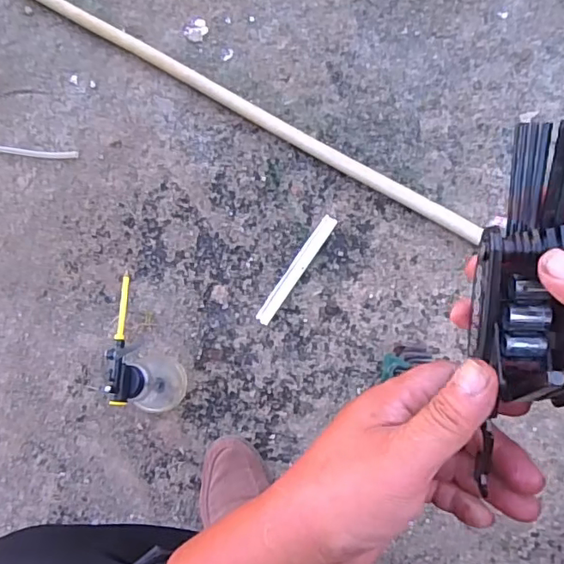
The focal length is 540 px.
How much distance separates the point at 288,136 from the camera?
786 mm

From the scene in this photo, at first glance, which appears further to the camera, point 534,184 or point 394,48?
point 394,48

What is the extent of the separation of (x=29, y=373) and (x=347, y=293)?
510mm

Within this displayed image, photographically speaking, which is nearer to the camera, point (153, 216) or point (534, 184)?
point (534, 184)

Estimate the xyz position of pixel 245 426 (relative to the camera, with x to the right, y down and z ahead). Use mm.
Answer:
(-55, 207, 756)

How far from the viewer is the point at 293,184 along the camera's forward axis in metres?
0.784

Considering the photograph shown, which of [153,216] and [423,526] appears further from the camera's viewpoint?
[153,216]

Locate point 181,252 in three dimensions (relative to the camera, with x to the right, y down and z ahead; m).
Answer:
(-0.151, -0.039, 0.804)

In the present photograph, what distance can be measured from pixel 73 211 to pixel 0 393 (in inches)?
12.30

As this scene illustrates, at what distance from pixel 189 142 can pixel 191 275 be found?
0.642ft

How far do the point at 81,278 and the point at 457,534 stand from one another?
64.1 centimetres

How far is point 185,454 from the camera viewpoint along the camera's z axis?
0.768 meters

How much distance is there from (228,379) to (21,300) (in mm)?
360

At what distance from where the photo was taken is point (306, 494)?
257 mm

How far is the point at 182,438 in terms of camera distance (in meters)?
0.771

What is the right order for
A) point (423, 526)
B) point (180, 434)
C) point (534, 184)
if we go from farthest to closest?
1. point (180, 434)
2. point (423, 526)
3. point (534, 184)

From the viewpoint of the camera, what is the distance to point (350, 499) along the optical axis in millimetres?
244

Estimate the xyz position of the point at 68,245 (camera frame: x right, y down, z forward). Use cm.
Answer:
(-33.4, -5.4, 83.4)

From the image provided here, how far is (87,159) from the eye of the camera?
0.835 m

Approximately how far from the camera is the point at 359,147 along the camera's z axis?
774 mm

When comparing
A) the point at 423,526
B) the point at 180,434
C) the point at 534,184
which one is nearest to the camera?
the point at 534,184

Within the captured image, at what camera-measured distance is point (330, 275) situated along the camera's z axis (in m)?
0.761

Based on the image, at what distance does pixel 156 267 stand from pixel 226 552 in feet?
1.957
